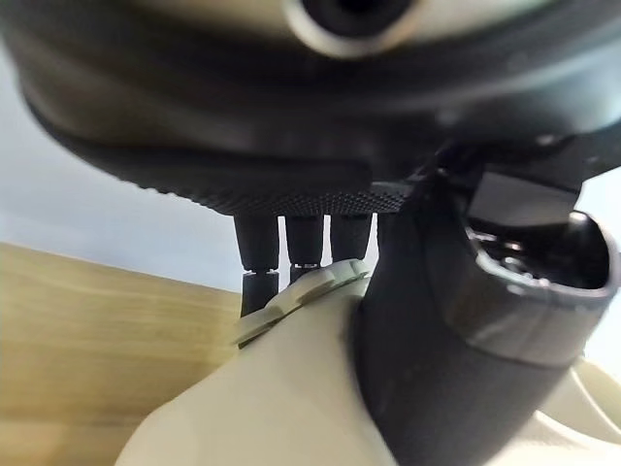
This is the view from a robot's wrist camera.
Input: Find the depth of the surface at <265, 78>. Use centimeters.
Output: 4.8 cm
Input: What distance separates the surface at <365, 60> from the camera? Use centimeters.
Output: 4.6 cm
Input: How far is the surface at <556, 43> from me, looking through this camera? Use centimeters.
Output: 4.6 cm
